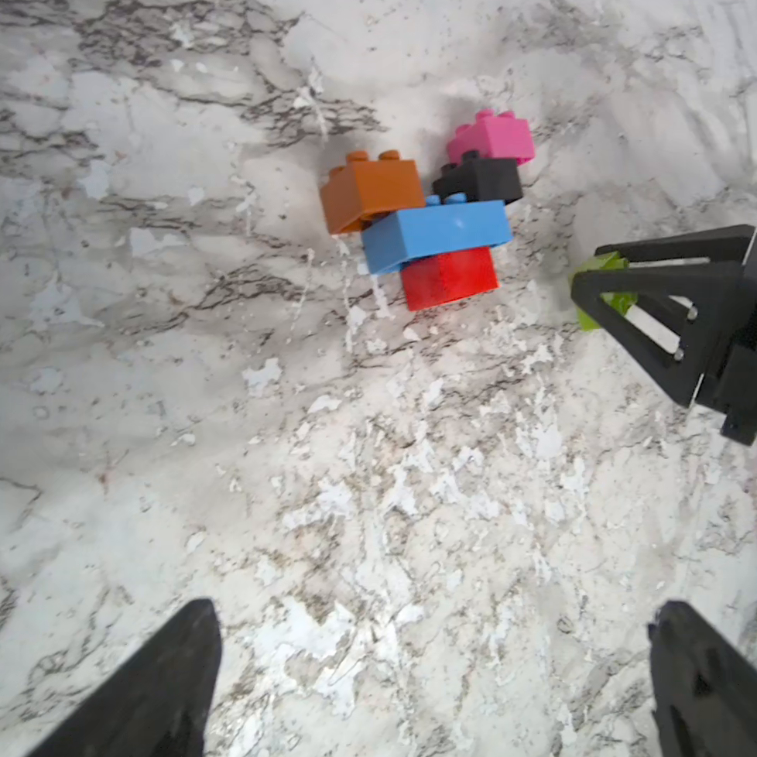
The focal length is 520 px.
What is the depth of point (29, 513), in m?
0.16
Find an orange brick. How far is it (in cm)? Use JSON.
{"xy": [371, 189], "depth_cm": 20.7}
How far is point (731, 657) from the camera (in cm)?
7.5
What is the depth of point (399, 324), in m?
0.24
